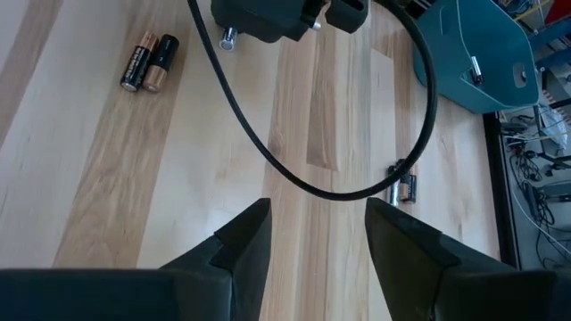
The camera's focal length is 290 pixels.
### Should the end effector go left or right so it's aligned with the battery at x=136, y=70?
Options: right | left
left

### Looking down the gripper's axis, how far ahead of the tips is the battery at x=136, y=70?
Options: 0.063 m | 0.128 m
0.128 m

